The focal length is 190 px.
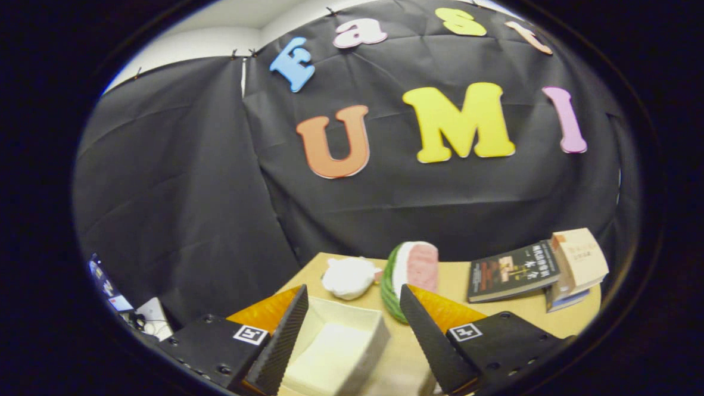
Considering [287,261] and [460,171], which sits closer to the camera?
[460,171]

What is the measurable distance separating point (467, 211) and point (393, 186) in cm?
29.0

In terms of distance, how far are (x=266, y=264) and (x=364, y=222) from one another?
1.924 feet

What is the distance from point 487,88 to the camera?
1.355ft

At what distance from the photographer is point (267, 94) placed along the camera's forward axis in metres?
0.832

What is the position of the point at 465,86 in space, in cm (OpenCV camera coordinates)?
(37.8, -44.1, 45.1)

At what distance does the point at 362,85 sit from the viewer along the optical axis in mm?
623

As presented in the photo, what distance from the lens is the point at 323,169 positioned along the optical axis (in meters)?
0.796

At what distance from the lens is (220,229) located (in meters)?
0.736

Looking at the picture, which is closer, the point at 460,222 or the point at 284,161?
the point at 460,222

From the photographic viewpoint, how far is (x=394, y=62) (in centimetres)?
52.7

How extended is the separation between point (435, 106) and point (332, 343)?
845 millimetres

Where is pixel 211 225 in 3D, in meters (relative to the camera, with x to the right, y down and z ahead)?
(-0.652, 0.143, 0.704)

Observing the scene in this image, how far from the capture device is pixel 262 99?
83.2cm

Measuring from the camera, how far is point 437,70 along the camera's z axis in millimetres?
472

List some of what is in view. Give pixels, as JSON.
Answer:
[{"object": "tan table", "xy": [520, 308]}]

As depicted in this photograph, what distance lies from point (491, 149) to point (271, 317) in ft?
2.314

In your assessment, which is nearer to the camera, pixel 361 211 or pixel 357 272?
pixel 357 272
